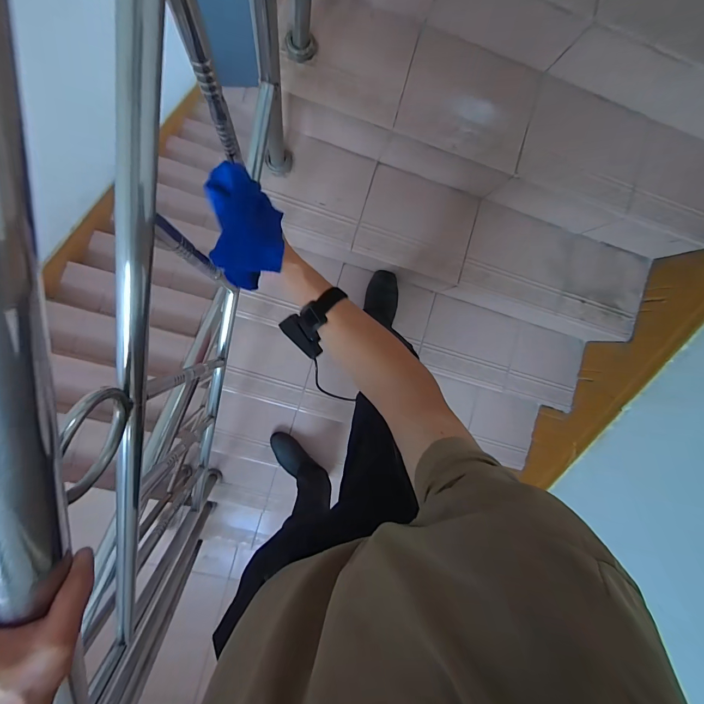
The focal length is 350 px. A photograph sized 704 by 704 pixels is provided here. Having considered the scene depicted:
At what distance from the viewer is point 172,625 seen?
3.915 ft

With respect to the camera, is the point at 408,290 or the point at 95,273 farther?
the point at 95,273

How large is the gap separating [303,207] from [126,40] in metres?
0.657

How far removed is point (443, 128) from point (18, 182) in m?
0.797

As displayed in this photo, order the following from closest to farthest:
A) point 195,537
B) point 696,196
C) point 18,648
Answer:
point 18,648 → point 696,196 → point 195,537

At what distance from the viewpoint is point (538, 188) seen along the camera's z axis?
882 millimetres

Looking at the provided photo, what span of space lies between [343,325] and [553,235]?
79.4 cm

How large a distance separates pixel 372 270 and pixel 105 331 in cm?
186.9

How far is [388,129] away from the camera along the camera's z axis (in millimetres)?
762

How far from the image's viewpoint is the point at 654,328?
951 mm

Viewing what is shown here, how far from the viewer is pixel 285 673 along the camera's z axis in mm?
282

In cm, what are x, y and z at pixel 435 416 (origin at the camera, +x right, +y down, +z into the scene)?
(9.4, 7.0, 40.7)

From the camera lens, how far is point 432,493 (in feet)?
0.993

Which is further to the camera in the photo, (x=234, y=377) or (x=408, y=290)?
(x=234, y=377)

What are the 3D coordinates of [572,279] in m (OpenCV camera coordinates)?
(0.611, -0.206, 0.987)

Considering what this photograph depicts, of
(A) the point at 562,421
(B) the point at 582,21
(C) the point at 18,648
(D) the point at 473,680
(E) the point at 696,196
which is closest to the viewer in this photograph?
(D) the point at 473,680

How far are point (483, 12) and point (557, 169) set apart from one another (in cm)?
36.9

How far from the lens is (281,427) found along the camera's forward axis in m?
1.290

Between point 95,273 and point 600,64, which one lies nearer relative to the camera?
point 600,64

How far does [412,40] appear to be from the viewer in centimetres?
70.6

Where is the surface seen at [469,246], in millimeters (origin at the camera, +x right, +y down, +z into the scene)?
(313, -287, 940)

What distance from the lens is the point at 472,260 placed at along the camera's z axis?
941 millimetres

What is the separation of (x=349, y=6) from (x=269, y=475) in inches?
57.25
